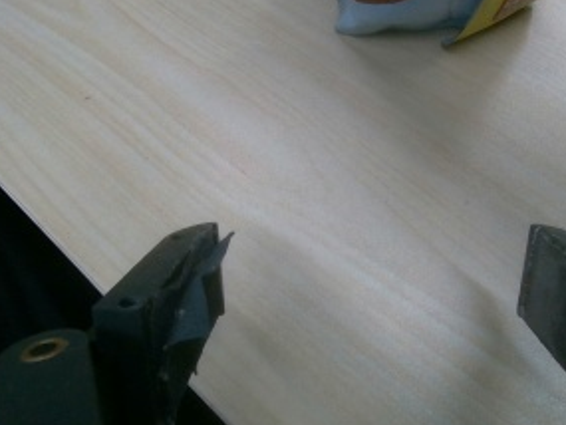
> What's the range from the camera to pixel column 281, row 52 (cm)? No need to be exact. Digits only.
16
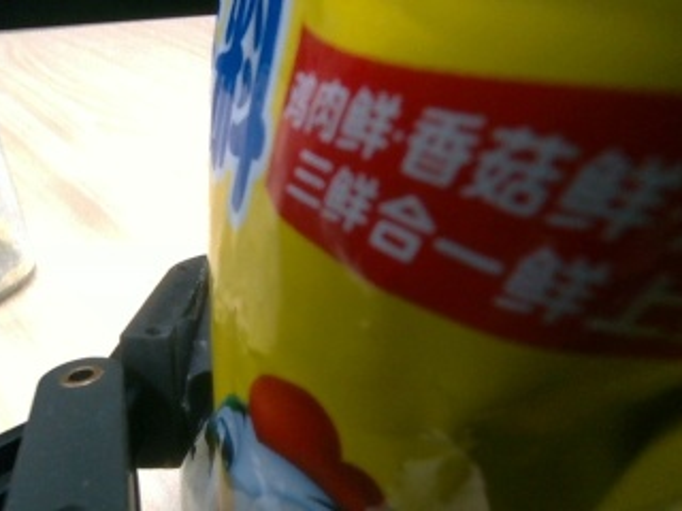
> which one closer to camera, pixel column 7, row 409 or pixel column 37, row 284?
pixel column 7, row 409
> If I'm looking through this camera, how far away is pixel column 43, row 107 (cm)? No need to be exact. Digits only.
32
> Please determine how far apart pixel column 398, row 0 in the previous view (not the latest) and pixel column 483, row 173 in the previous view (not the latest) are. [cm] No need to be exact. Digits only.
6
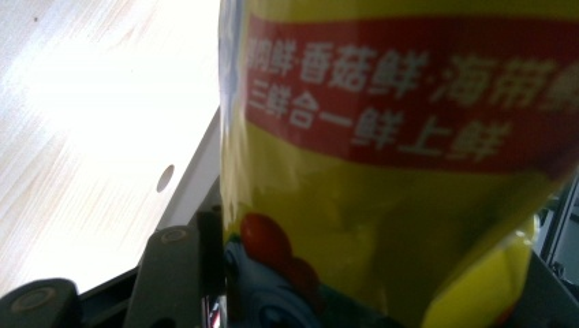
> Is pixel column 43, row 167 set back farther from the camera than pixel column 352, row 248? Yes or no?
yes
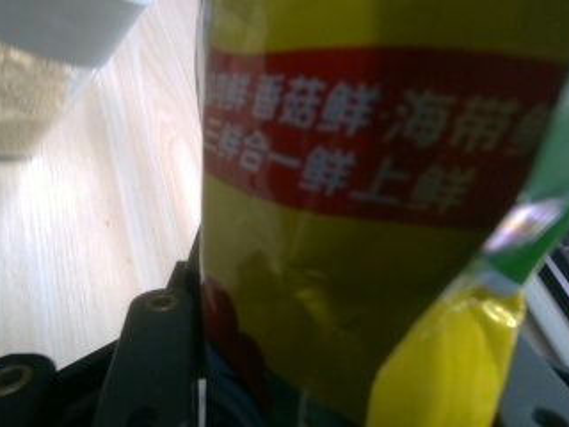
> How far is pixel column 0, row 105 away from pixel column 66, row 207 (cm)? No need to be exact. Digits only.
5
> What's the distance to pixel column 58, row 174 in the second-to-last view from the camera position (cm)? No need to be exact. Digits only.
23
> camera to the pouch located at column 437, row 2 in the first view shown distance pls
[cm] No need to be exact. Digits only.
13
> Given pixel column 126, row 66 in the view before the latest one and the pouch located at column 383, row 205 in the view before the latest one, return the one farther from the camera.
pixel column 126, row 66 in the view before the latest one
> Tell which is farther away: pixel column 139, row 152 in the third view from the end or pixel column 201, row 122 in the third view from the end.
pixel column 201, row 122 in the third view from the end
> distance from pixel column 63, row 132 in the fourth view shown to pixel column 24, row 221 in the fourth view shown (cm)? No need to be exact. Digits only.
6
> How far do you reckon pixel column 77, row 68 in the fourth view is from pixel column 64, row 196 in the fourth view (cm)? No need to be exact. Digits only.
7
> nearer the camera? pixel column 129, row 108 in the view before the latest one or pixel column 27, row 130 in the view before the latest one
pixel column 27, row 130 in the view before the latest one
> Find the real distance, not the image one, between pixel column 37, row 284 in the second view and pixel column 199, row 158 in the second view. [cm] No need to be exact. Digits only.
13
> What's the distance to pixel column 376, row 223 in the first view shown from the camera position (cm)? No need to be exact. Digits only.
13
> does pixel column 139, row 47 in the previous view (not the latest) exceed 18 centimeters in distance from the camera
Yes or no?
yes
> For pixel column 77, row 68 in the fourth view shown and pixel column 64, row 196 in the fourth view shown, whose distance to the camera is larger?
pixel column 64, row 196 in the fourth view shown
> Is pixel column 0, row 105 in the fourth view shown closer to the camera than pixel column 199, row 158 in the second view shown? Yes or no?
yes
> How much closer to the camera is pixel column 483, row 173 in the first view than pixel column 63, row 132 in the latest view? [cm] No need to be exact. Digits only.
8
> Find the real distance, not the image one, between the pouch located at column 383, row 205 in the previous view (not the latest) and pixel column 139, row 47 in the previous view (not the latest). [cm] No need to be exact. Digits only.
28
